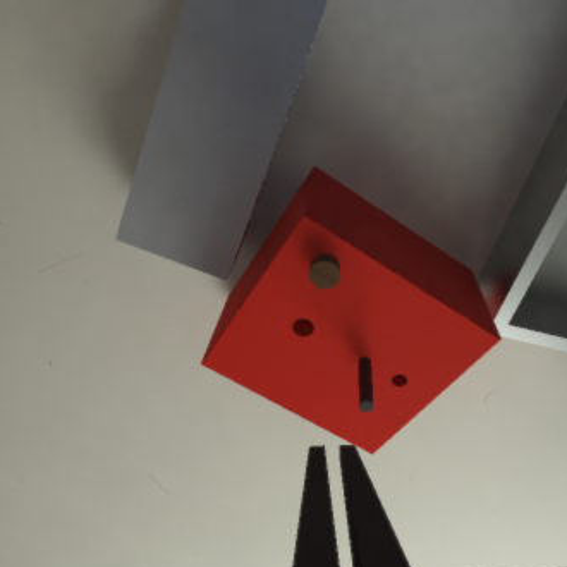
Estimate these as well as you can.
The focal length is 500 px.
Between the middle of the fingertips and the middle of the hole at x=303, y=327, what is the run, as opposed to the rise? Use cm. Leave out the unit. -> 2.0
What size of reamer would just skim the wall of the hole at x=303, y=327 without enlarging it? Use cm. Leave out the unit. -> 0.8
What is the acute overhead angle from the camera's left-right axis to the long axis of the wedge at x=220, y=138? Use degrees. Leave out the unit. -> 70
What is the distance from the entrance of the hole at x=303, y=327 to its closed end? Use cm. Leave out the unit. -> 1.0
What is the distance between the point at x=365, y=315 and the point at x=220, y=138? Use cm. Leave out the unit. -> 8.8
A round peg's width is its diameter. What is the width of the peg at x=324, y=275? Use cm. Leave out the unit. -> 1.1
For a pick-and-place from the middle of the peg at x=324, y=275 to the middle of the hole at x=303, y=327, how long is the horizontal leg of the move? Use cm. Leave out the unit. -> 2.8
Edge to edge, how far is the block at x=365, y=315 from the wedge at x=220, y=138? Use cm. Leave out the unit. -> 0.8
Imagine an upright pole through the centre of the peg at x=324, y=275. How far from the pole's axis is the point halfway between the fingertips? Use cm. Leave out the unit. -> 4.2
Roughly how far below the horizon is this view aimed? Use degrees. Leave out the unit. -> 60
